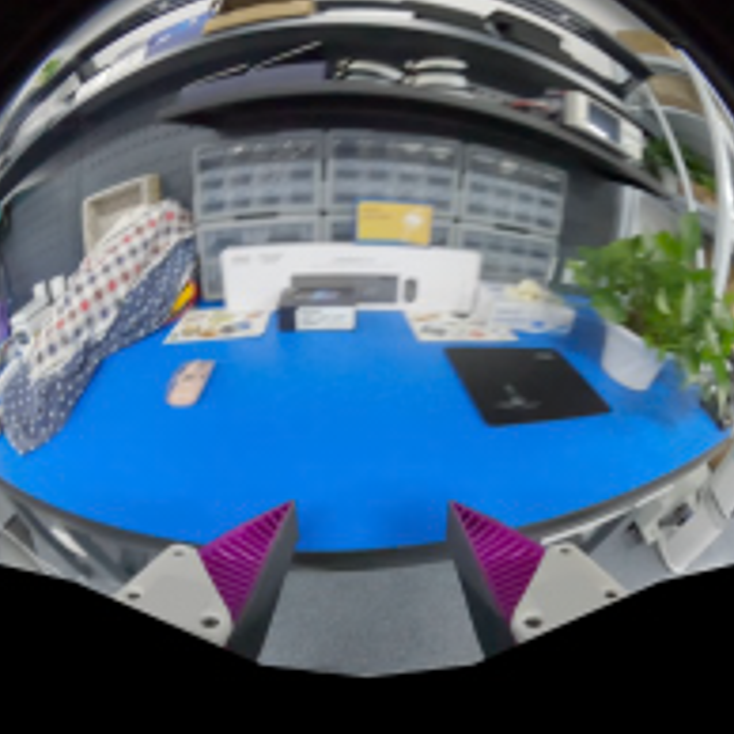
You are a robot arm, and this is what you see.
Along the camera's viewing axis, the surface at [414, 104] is 47 centimetres out.
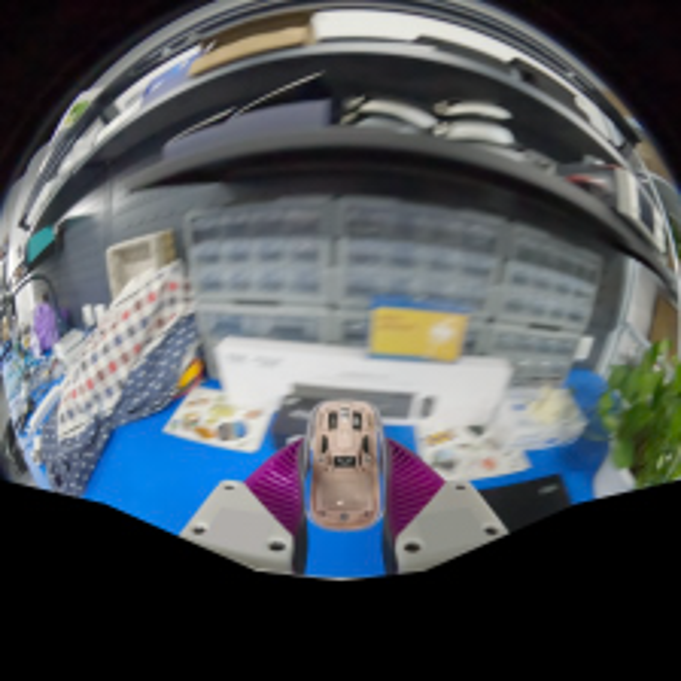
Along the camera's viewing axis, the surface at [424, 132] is 28 centimetres out.
